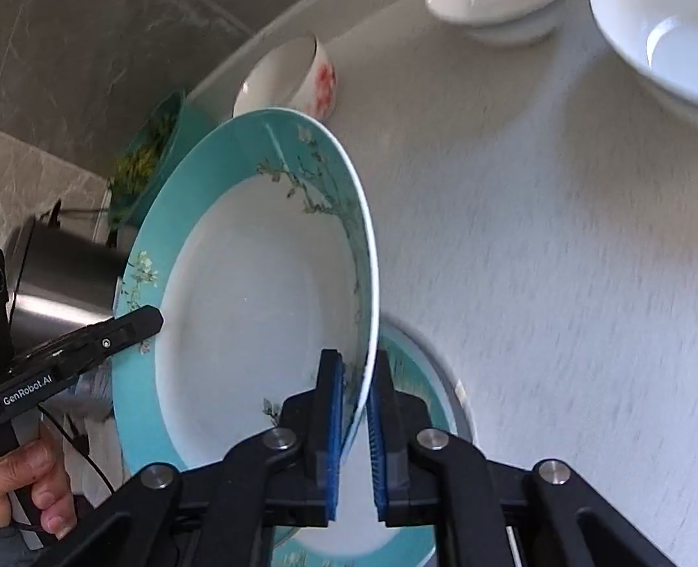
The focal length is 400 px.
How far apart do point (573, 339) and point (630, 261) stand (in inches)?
1.98

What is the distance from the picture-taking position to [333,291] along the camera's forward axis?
6.23 inches

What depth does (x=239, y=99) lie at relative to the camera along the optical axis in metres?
0.36

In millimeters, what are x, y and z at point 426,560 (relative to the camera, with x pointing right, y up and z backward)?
(42, -152, -176)

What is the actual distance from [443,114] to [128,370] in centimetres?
27.6

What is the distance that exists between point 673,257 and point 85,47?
62.2cm

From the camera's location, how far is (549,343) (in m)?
0.18

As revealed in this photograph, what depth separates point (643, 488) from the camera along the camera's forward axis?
131mm

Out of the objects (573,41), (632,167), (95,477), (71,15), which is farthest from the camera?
(95,477)

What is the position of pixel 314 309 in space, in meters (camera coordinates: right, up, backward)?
(-0.014, -0.011, -0.164)

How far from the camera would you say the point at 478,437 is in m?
0.19

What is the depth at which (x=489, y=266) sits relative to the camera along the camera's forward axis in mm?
218

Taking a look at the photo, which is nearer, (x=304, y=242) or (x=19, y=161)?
(x=304, y=242)

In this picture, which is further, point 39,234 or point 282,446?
point 39,234

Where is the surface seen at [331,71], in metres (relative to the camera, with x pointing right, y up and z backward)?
(-0.016, 0.191, -0.323)

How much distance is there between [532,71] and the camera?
22.8 cm

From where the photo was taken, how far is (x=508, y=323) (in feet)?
0.66

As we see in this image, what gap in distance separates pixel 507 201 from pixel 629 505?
184 millimetres

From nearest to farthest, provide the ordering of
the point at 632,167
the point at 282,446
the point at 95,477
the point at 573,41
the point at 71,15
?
1. the point at 282,446
2. the point at 632,167
3. the point at 573,41
4. the point at 71,15
5. the point at 95,477

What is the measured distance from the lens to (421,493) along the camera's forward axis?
0.07 meters

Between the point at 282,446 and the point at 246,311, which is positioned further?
the point at 246,311

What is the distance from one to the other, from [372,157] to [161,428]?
0.801ft

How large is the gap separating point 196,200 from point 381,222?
0.420ft
